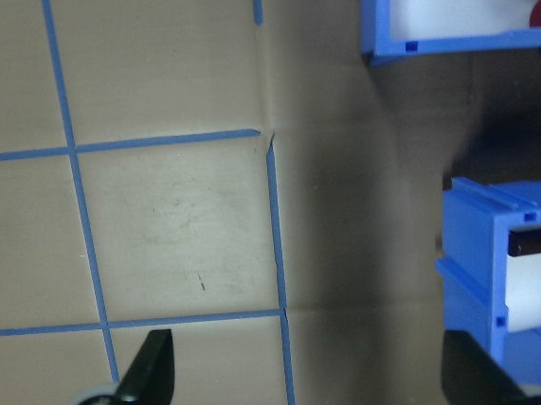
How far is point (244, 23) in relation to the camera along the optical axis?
19.43 inches

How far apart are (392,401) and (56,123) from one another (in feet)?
1.867

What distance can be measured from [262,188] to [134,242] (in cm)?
18.0

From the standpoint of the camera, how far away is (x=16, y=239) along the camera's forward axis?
561 millimetres

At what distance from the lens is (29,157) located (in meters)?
0.536

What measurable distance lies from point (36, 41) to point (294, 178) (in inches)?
13.44

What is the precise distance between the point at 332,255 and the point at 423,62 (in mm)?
251

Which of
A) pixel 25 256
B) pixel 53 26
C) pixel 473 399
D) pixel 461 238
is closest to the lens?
pixel 473 399

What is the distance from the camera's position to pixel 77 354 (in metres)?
0.599

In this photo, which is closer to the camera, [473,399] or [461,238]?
[473,399]

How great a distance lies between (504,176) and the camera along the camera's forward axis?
52.6cm

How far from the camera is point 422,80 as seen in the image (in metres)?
0.504

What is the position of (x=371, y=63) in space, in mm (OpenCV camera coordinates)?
(115, -158, 499)

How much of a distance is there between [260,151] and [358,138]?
4.65 inches

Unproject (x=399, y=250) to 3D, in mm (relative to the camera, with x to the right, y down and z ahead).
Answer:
(161, 60, 552)

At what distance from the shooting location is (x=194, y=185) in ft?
1.768

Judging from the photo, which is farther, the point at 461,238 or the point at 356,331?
the point at 356,331

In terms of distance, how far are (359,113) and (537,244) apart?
0.775ft

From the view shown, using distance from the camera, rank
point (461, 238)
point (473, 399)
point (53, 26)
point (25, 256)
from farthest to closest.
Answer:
1. point (25, 256)
2. point (53, 26)
3. point (461, 238)
4. point (473, 399)

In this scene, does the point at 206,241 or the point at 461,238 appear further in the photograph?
the point at 206,241

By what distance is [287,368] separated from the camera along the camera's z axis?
0.596 m

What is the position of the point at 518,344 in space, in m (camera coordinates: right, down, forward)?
(0.293, 0.169, 0.523)

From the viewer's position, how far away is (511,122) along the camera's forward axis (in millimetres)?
512
